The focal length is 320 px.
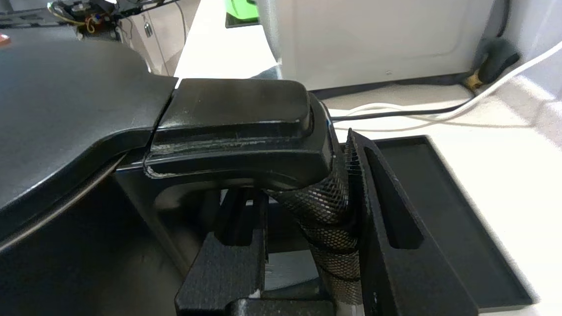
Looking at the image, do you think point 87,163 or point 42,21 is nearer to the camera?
point 87,163

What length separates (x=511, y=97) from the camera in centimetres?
50.2

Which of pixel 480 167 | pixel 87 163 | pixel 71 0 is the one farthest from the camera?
pixel 71 0

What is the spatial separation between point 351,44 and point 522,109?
28.1cm

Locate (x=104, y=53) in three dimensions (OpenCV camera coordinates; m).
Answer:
(-0.056, -0.033, 0.101)

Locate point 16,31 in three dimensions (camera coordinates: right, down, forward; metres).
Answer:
(-1.085, -0.517, 1.301)

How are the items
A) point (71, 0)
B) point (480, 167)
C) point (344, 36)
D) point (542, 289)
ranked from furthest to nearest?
1. point (71, 0)
2. point (344, 36)
3. point (480, 167)
4. point (542, 289)

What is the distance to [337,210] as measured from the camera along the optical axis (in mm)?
91

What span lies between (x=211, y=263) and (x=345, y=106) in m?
0.497

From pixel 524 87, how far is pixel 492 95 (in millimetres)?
59

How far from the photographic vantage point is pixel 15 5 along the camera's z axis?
1.319m

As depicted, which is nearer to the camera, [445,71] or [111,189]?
[111,189]

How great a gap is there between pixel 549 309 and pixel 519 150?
233mm

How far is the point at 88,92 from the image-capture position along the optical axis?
86 millimetres

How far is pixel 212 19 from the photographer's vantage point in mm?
995

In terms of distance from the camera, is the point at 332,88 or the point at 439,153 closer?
the point at 439,153

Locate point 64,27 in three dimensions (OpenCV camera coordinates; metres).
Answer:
(-0.932, -0.562, 1.365)

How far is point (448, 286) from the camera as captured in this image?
2.67 inches

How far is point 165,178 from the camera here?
0.079 m

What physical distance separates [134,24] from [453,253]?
59.48 inches

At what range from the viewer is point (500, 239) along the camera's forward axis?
33.2 centimetres

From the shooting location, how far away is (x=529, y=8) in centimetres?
47.0

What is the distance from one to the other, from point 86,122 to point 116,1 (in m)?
1.513
